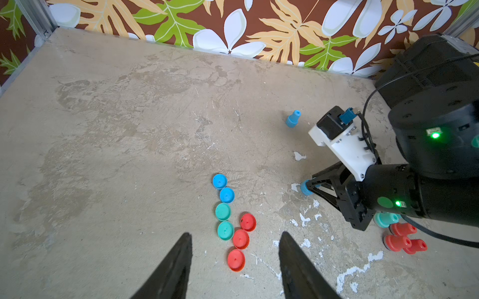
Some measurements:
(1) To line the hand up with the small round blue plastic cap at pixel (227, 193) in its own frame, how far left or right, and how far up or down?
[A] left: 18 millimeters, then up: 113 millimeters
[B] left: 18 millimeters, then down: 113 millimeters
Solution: B
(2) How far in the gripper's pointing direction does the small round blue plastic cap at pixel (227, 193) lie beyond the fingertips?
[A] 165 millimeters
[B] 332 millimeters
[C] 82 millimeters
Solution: A
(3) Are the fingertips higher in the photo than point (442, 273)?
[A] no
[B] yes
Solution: B
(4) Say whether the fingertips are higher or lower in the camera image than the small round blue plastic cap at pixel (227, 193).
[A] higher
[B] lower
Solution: B
